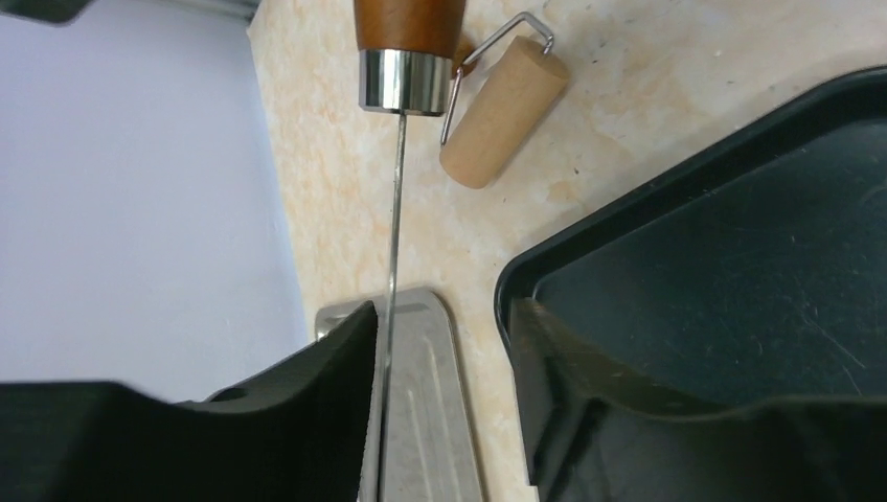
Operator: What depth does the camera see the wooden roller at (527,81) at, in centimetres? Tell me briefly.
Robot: Around 25.5 cm.
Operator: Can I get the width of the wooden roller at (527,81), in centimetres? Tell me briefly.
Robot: Maybe 3.9 cm.
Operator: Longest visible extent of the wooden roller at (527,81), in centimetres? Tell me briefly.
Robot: It comes to about 9.4 cm.
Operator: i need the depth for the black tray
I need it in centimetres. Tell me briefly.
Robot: Its depth is about 22.4 cm.
